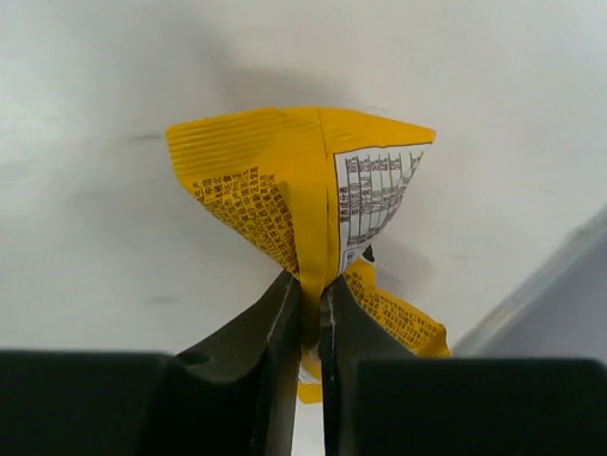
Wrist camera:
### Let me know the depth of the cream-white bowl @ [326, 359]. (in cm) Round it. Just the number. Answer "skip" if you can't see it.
skip

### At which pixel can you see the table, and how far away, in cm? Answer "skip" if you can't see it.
[95, 72], 14 centimetres

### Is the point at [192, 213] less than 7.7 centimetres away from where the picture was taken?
Nope.

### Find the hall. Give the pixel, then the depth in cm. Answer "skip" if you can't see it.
skip

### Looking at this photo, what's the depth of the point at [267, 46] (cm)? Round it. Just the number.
15

